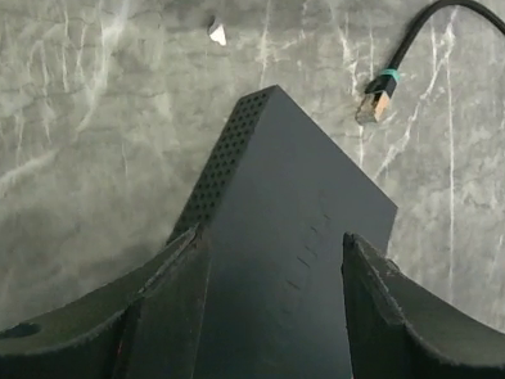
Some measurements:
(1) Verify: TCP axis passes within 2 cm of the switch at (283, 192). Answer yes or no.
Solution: No.
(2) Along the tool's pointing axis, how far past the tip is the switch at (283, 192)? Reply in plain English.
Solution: The axial distance from the jaws to the switch at (283, 192) is 4.7 cm.
